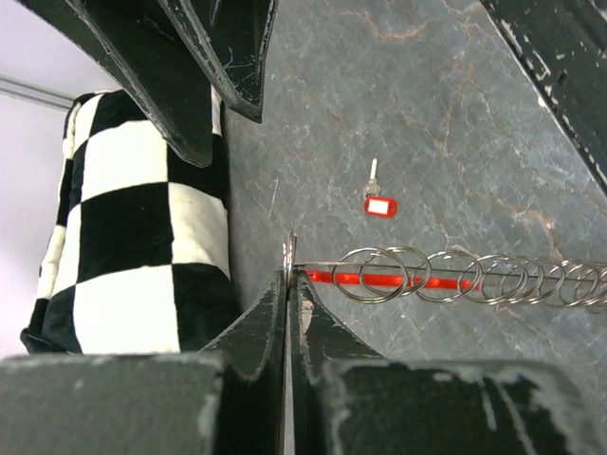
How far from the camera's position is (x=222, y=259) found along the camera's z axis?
2.274 feet

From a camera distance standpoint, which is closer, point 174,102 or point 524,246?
point 174,102

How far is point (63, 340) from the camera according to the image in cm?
60.7

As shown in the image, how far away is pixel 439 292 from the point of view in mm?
409

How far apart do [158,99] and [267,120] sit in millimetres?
576

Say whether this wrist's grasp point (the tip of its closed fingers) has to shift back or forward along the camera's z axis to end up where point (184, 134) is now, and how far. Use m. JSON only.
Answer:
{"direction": "forward", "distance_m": 0.018}

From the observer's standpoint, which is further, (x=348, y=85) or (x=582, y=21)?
(x=348, y=85)

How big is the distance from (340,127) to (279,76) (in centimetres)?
21.7

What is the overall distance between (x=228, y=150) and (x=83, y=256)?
34.0cm

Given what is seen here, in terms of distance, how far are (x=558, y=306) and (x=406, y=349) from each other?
0.154 metres

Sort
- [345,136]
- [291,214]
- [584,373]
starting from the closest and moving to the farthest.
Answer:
1. [584,373]
2. [345,136]
3. [291,214]

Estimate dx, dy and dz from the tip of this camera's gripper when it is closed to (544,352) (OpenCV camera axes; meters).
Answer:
(0.197, 0.080, 0.178)

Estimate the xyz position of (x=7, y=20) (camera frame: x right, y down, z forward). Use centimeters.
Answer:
(-55.2, -38.6, 74.4)

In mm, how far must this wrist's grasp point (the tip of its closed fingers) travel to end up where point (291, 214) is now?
479

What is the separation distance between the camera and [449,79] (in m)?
0.437

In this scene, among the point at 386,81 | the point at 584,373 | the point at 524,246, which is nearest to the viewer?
the point at 584,373

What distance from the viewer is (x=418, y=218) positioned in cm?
44.2

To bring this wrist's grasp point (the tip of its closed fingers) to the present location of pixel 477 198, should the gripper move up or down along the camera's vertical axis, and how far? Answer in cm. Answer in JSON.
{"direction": "up", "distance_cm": 4.7}

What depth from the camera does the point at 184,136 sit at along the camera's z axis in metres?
0.167

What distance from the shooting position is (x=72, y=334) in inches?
23.80

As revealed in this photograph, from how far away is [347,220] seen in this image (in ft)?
1.733

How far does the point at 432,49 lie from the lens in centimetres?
46.0

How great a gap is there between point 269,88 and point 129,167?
284 millimetres

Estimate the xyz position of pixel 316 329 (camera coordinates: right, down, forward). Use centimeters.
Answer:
(0.3, 2.3, 9.2)

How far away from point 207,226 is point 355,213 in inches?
11.29

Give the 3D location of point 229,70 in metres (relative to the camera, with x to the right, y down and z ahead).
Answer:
(-0.027, -0.056, 0.145)
